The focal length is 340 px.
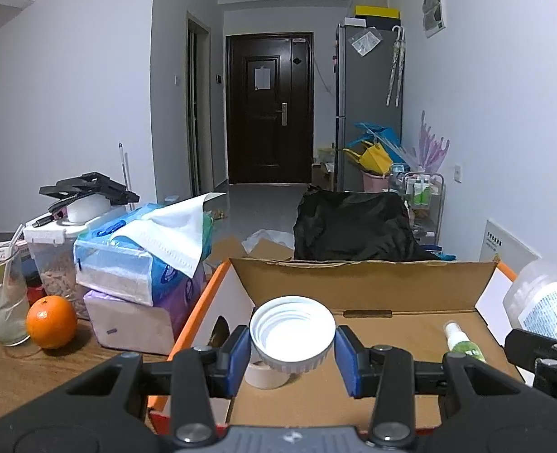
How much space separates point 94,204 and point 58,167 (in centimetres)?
280.7

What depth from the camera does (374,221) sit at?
141.3cm

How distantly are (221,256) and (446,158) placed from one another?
1407 mm

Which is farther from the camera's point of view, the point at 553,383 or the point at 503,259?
the point at 503,259

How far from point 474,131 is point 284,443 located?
67.86 inches

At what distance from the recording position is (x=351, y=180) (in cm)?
288.4

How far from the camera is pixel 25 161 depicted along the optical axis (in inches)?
99.02

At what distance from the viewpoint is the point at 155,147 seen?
253.0 cm

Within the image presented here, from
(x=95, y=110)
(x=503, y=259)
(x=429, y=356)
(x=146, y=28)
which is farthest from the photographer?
(x=95, y=110)

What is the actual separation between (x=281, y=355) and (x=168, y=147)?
291.9 centimetres

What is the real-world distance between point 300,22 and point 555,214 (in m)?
4.171

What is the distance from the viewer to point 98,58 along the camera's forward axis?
2.231 metres

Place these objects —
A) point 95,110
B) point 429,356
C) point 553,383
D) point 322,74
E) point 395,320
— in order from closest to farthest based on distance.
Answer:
1. point 553,383
2. point 429,356
3. point 395,320
4. point 95,110
5. point 322,74

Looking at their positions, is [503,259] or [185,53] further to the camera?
[185,53]

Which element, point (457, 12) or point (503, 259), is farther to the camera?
point (457, 12)

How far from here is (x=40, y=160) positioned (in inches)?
98.69

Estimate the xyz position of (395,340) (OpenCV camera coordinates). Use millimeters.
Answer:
(125, 122, 335)

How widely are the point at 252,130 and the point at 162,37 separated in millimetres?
2208

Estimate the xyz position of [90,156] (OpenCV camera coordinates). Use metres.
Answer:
(-1.565, -0.599, 2.476)

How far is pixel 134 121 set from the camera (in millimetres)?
2395

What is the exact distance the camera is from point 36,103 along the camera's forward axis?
235.2 centimetres

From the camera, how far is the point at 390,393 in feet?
0.238

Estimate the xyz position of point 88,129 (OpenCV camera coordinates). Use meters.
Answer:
(-1.569, -0.823, 2.410)
